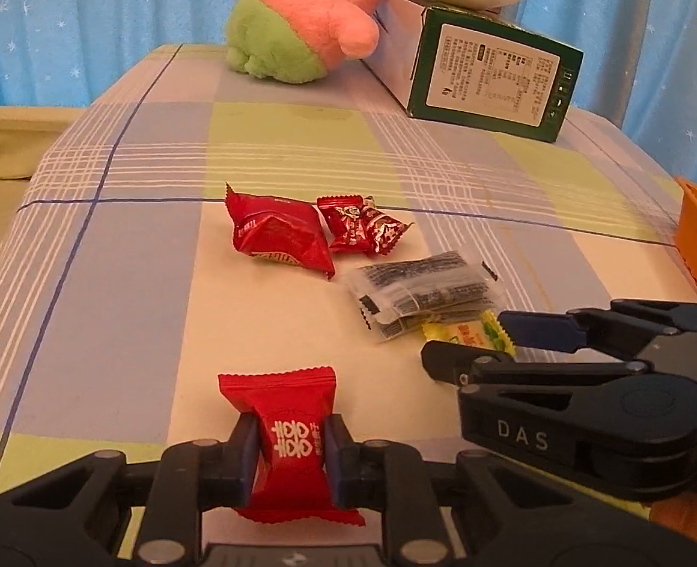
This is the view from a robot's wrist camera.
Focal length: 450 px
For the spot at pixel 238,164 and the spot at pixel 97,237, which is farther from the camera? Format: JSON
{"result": "spot at pixel 238,164"}
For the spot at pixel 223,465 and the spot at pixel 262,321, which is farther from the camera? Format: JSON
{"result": "spot at pixel 262,321"}
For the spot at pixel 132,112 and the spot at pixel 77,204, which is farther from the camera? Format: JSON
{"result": "spot at pixel 132,112"}
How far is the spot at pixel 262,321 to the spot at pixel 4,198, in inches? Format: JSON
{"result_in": 37}
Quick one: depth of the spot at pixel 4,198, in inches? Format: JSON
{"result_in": 31}
